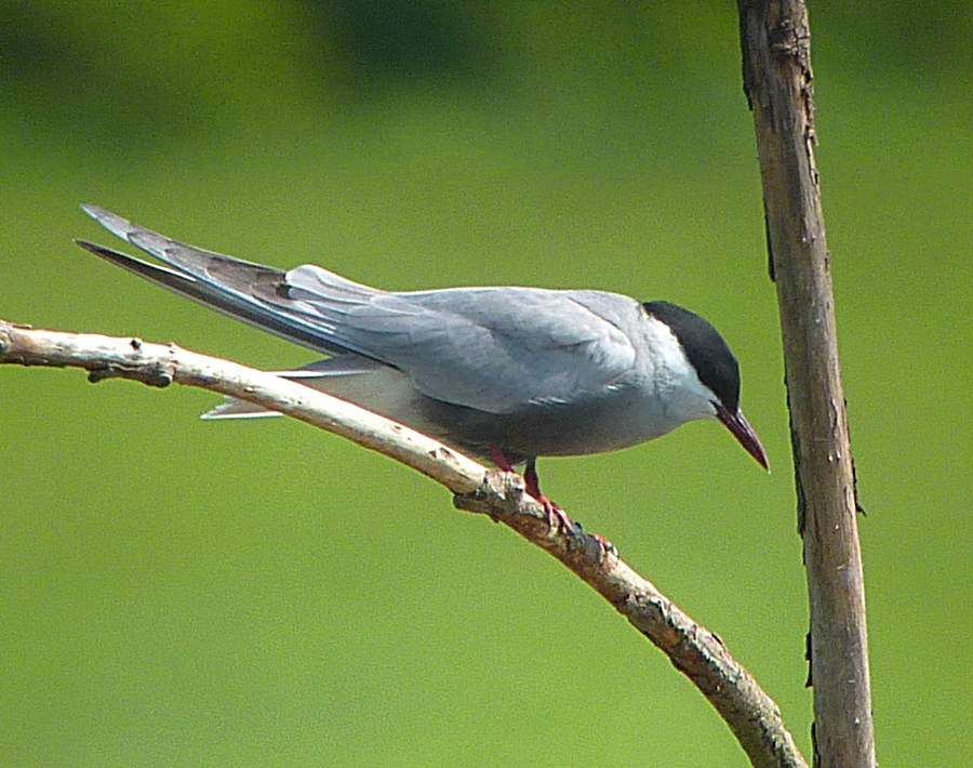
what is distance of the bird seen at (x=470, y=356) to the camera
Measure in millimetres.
736

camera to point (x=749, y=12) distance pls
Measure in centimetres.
61.5

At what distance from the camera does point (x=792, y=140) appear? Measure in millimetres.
620

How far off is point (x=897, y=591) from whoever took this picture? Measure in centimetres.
100.7

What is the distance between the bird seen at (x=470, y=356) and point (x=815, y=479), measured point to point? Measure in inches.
5.8

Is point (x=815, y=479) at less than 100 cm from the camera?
yes

